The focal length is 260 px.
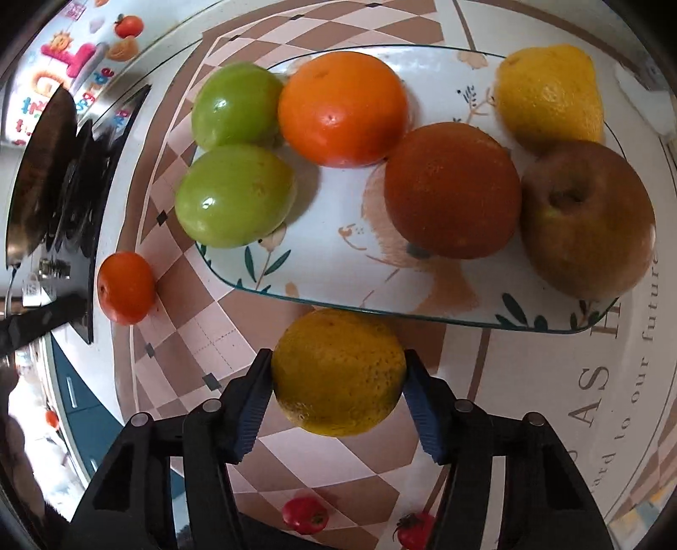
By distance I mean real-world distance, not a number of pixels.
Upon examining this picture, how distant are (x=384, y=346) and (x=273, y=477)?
0.15 metres

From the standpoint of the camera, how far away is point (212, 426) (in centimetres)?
6.4

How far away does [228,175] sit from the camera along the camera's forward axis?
9.8cm

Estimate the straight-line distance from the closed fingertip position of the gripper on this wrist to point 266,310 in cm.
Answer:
5.5

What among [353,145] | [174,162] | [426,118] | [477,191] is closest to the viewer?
[477,191]

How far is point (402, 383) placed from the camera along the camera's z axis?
96 millimetres

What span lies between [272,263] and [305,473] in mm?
140

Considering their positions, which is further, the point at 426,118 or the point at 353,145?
the point at 426,118

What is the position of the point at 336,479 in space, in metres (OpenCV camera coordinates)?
(0.000, 0.126, 0.138)

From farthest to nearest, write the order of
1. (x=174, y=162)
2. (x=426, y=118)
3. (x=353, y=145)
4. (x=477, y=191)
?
(x=174, y=162) > (x=426, y=118) > (x=353, y=145) > (x=477, y=191)

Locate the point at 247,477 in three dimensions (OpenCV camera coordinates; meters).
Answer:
(-0.071, 0.151, 0.158)

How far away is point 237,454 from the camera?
0.06 meters

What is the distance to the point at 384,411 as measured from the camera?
0.300 ft

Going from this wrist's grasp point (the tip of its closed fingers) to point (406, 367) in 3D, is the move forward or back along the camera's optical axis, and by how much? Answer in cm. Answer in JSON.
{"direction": "back", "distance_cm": 3.0}

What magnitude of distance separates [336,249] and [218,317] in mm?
95

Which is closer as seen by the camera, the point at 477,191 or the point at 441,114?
the point at 477,191

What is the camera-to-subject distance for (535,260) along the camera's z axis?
0.08 m

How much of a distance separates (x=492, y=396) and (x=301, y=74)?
18.6cm

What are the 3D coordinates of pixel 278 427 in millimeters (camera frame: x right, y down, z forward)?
(-38, 91, 150)

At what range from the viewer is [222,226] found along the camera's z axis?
10.7 cm

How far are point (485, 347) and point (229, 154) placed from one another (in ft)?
0.51

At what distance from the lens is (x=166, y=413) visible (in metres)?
0.19

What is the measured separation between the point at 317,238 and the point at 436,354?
0.09m

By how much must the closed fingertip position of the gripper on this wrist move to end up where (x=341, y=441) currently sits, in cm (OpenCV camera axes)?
(0.2, 5.6, 0.9)

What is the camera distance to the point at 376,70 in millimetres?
83

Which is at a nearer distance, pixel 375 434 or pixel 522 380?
pixel 522 380

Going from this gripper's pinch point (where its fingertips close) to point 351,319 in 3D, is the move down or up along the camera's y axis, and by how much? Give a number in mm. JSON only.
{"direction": "up", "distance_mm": 24}
